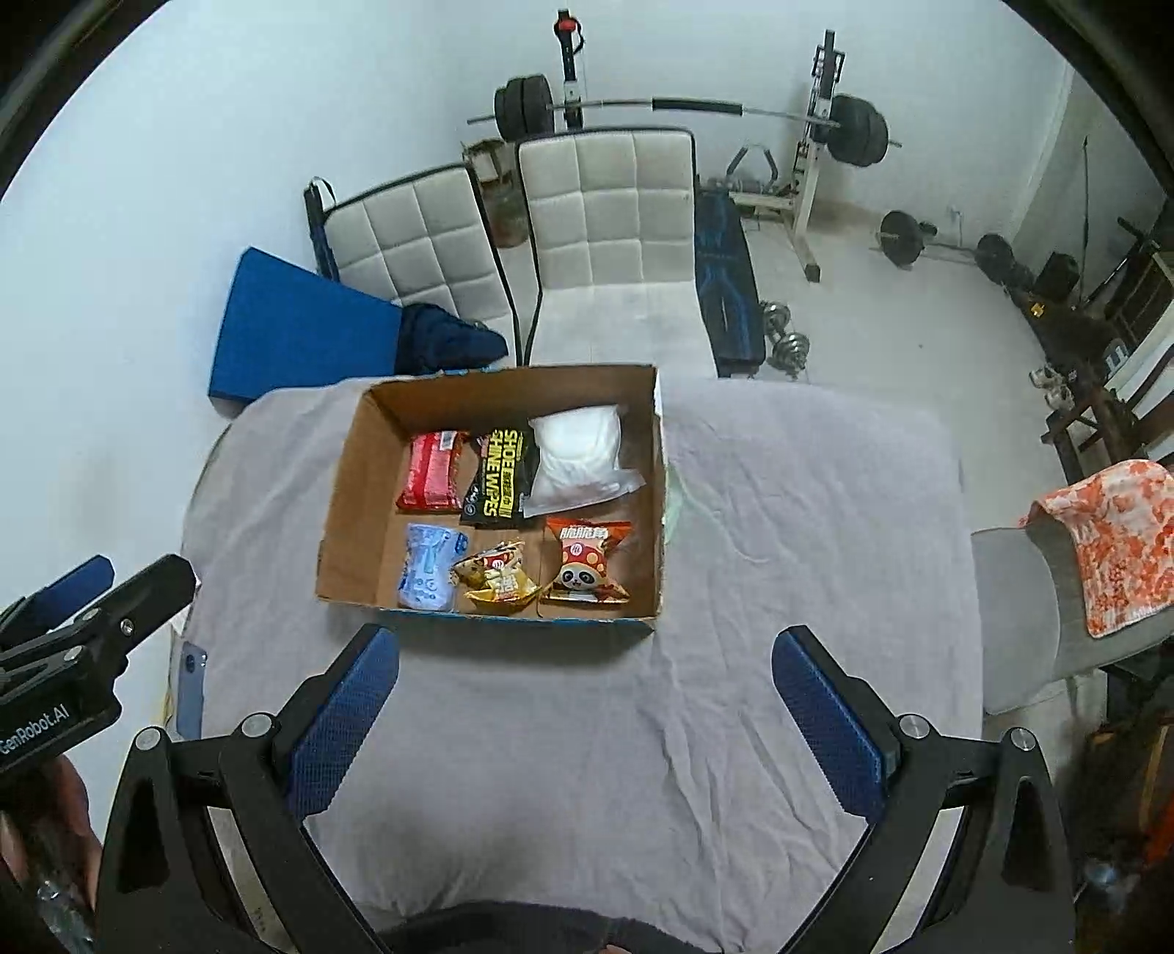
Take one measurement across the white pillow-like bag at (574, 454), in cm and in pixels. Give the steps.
True span ≈ 10.1 cm
Opposite edges: (566, 411), (585, 506)
Span in the image = sqrt((585 - 566)^2 + (506 - 411)^2) = 97 px
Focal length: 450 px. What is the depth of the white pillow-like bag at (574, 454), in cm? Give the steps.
Depth = focal length * true span / span in the image = 450 * 10.1 / 97 = 46.9 cm
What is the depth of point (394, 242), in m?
0.830
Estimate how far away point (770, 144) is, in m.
1.394
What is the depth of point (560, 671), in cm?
42.2
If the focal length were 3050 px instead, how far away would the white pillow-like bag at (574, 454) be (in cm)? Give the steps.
Depth = focal length * true span / span in the image = 3050 * 10.1 / 97 = 317.6 cm
